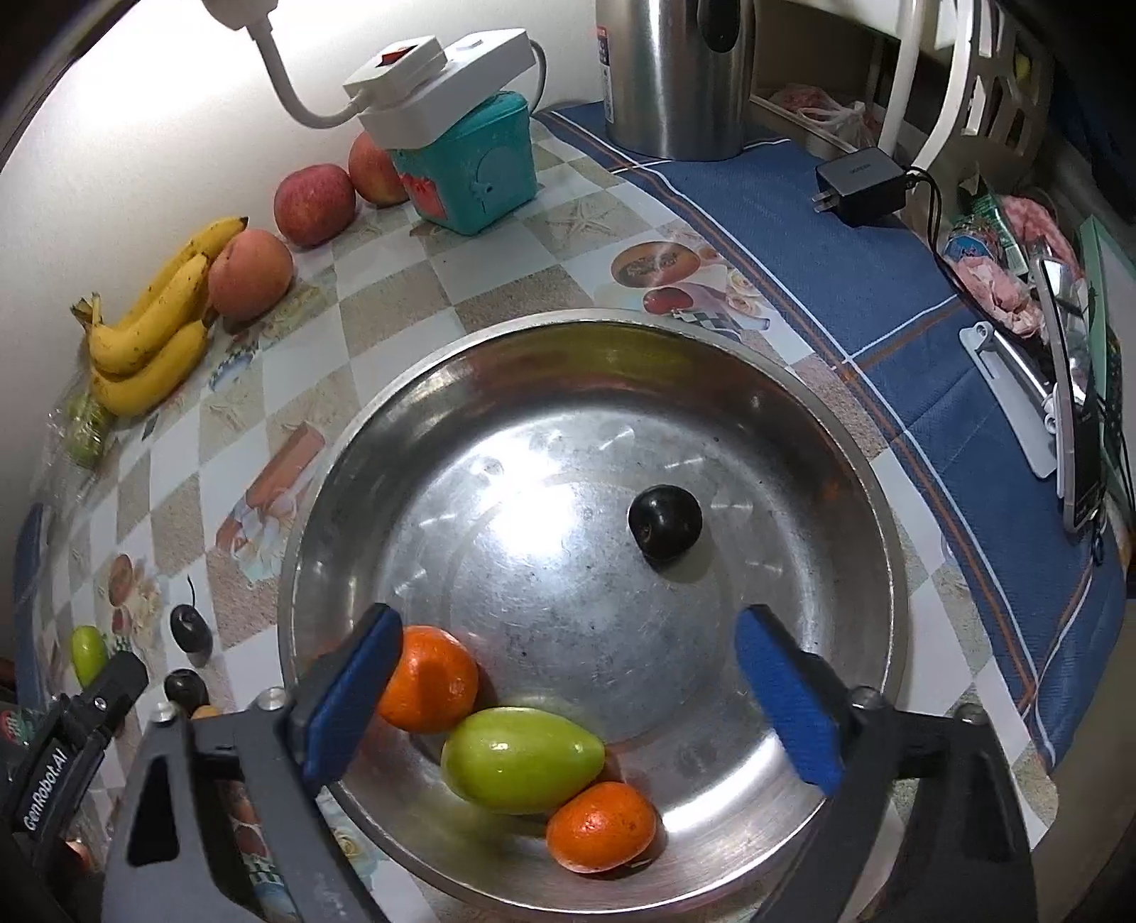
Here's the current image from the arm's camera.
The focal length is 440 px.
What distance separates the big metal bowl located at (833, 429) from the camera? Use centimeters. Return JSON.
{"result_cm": 13.9}
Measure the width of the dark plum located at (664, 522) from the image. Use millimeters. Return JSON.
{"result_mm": 27}
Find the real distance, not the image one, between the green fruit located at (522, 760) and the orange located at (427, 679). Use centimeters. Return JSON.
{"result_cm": 4.0}
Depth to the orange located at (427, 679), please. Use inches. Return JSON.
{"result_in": 5.0}
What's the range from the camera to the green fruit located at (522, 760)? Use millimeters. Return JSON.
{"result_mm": 113}
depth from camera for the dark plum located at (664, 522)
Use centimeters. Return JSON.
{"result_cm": 14.7}
